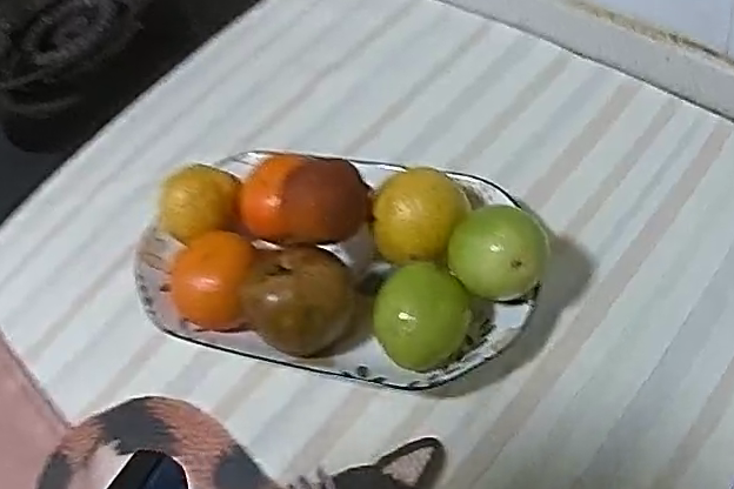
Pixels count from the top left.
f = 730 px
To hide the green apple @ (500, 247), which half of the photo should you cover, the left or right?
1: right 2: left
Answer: 1
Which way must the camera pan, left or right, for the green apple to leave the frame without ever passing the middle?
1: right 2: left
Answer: 2
